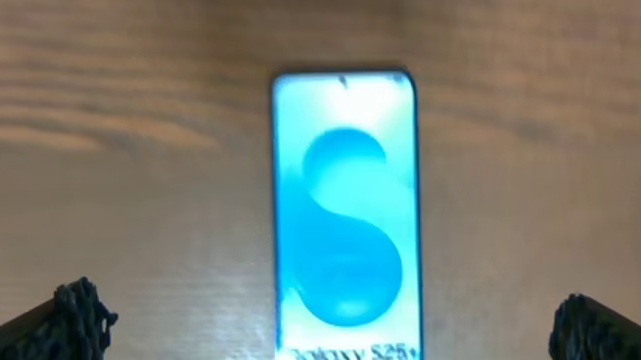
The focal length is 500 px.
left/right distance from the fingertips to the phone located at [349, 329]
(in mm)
Right by 11 mm

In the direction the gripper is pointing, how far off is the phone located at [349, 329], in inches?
4.7 in

